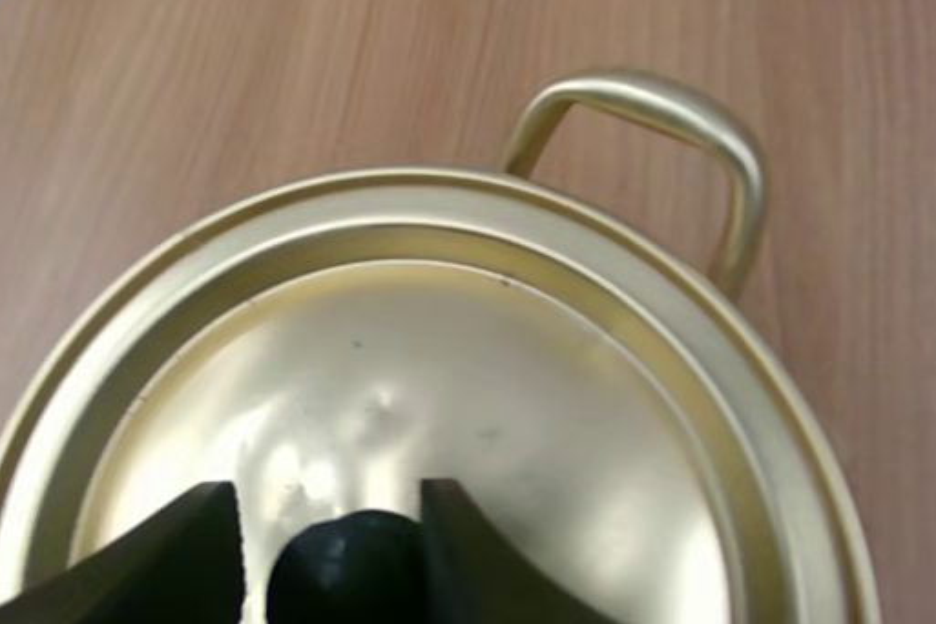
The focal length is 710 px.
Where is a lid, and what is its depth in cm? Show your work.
Location: (351, 336)
Edge pixels: (13, 420), (812, 420)
Size in the image = 812 − 13 = 799 px
True size ≈ 15.5 cm
Distance = focal length × true size / size in the image = 710 × 15.5 / 799 = 13.8 cm
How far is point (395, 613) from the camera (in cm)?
10.9
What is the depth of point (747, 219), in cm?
20.4
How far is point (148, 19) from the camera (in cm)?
27.1
